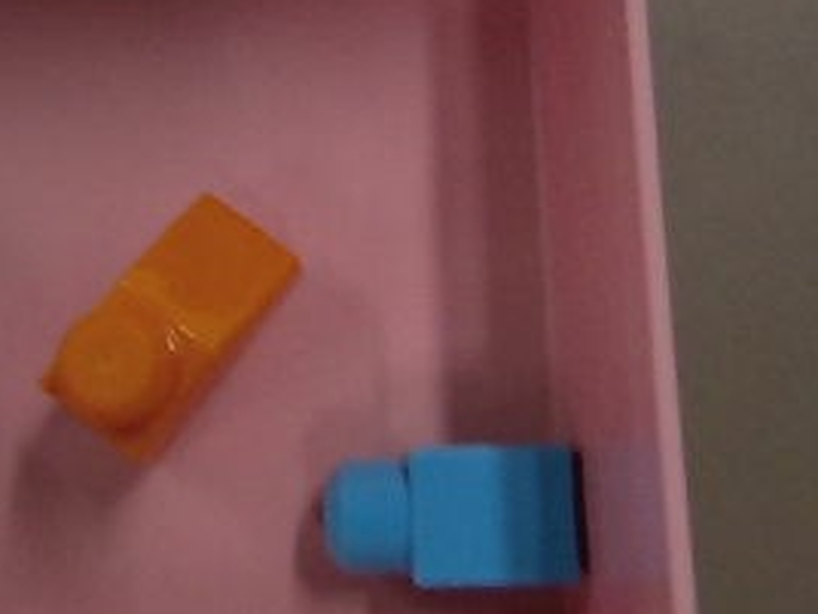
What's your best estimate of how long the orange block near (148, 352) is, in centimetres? 6.3
